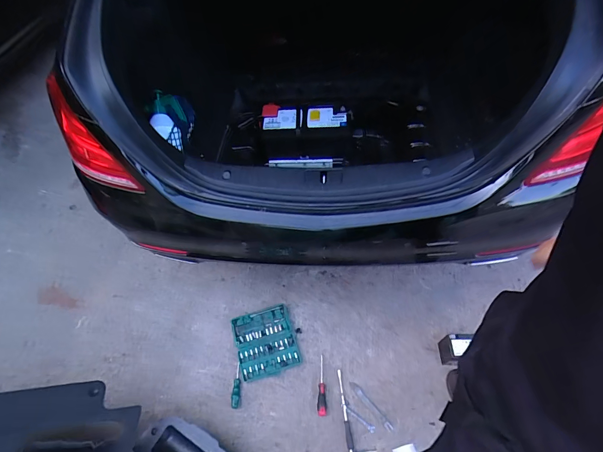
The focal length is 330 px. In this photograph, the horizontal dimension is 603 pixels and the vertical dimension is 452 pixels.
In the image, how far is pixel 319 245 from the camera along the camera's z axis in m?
1.01

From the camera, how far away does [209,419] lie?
1206mm

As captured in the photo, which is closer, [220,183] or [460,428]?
[460,428]

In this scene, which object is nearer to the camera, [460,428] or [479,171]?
[460,428]

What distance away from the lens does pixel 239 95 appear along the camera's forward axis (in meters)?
1.25

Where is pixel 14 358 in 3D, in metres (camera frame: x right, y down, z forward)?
(-1.076, 0.495, 1.254)

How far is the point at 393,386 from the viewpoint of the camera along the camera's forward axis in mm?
1237

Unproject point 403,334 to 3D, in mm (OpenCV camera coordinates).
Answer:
(413, 439, 1353)

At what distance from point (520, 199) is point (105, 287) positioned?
5.049ft

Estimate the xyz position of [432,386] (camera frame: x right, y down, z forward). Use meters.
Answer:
(0.484, 0.593, 1.234)

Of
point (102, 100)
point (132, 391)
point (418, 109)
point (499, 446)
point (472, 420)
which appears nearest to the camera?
point (499, 446)

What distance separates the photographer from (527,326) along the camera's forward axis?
14.07 inches

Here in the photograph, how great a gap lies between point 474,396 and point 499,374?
0.08m

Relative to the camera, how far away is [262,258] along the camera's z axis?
42.13 inches

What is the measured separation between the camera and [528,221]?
958mm

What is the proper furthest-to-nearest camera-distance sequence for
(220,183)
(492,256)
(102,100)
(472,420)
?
(492,256) → (220,183) → (102,100) → (472,420)

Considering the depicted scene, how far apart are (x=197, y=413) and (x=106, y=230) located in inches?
33.77

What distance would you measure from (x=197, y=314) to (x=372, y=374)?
28.83 inches

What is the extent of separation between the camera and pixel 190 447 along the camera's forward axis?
3.555 ft

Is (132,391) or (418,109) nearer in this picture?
(132,391)

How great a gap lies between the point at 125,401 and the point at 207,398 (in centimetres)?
29.1

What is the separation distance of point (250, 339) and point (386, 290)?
1.982 ft

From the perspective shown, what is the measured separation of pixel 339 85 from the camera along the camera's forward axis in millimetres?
1327
